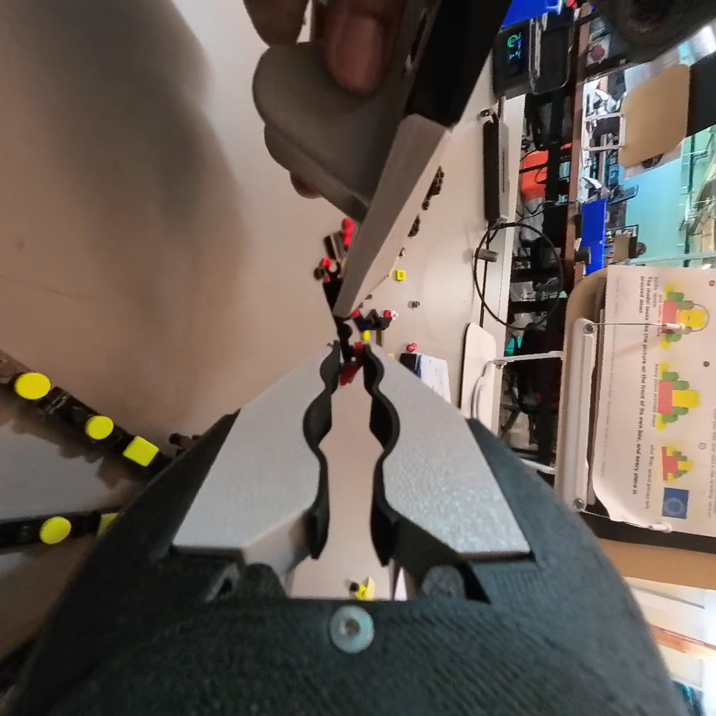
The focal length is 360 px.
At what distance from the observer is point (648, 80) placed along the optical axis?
1640 millimetres

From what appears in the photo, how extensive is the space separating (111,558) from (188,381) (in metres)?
0.111

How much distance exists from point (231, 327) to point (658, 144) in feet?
6.968

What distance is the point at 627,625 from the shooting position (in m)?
0.052

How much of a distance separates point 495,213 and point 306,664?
0.591m

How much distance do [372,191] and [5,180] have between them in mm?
112

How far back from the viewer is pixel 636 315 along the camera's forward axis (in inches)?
15.79

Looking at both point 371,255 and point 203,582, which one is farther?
point 371,255

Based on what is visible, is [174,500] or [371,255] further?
[371,255]

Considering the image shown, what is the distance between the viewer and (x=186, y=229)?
162 millimetres

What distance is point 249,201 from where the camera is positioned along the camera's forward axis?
0.624ft

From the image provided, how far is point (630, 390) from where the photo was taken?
39.4 centimetres

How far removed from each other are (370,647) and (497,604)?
0.069 ft

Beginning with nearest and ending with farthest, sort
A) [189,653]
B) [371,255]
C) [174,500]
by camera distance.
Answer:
[189,653] → [174,500] → [371,255]

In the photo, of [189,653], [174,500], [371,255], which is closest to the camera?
[189,653]

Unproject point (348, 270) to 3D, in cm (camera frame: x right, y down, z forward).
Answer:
(-0.4, -2.9, 12.5)

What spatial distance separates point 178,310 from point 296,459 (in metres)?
0.110

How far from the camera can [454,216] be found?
0.445m

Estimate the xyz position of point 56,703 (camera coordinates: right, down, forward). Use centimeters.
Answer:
(-3.9, 4.4, 4.3)

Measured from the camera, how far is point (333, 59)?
10.5cm

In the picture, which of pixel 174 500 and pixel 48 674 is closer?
pixel 48 674

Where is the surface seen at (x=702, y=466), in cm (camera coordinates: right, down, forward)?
(35.9, 11.4, 37.9)

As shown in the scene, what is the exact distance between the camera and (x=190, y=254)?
0.163m
